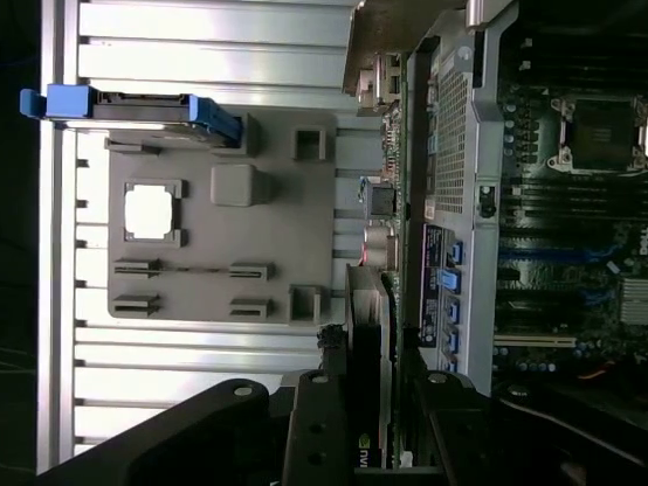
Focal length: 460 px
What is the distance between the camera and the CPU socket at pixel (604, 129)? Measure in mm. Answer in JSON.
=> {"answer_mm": 432}
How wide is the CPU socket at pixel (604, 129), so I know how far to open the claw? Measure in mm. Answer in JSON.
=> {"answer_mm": 80}
